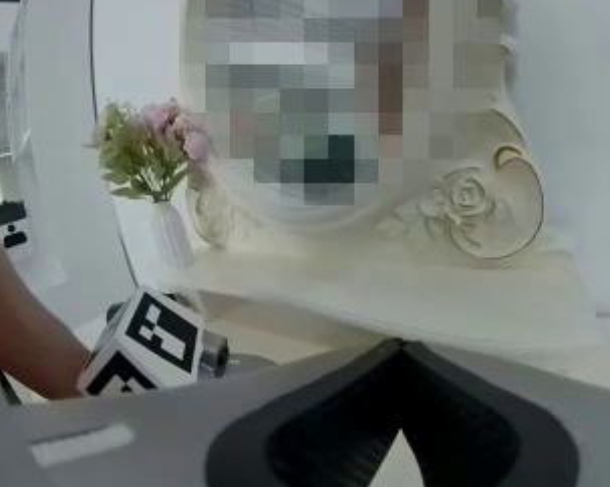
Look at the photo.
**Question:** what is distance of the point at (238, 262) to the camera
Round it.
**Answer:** 57 cm

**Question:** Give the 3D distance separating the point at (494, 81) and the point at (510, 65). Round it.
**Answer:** 4 cm

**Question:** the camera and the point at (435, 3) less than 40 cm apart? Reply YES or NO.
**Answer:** YES

